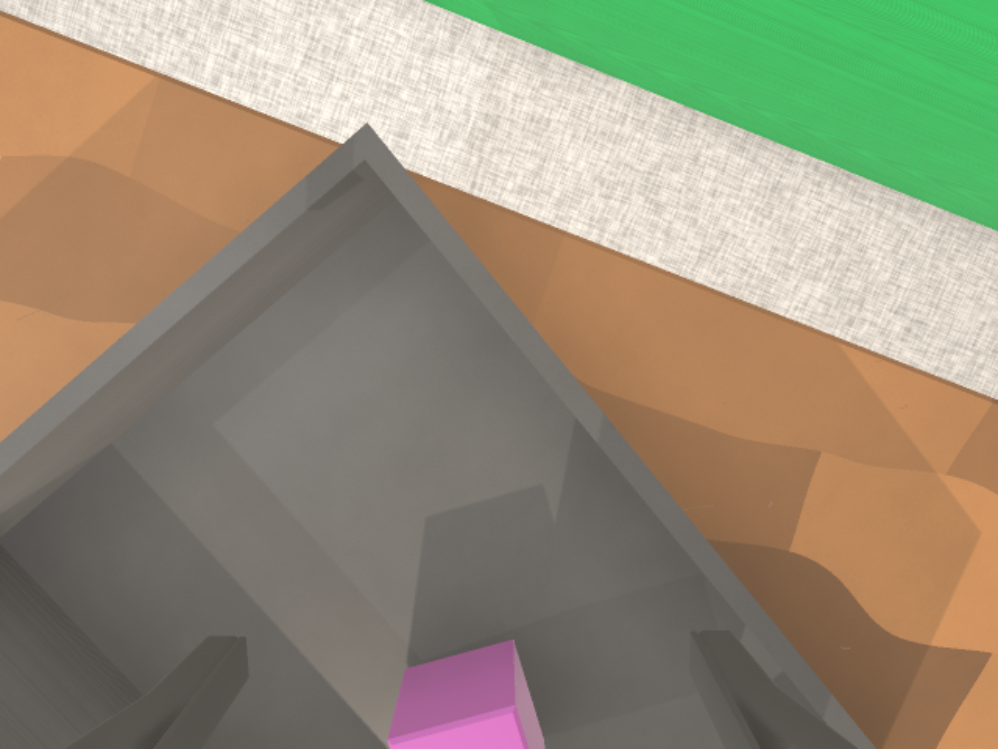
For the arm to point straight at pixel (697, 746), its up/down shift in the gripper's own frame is 11 cm down.
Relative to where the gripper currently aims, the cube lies 1 cm left and 6 cm down.
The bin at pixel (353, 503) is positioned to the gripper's left.
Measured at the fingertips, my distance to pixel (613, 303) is 14 cm.
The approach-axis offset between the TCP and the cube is 8 cm.
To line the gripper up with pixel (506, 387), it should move 1 cm right and 4 cm up.
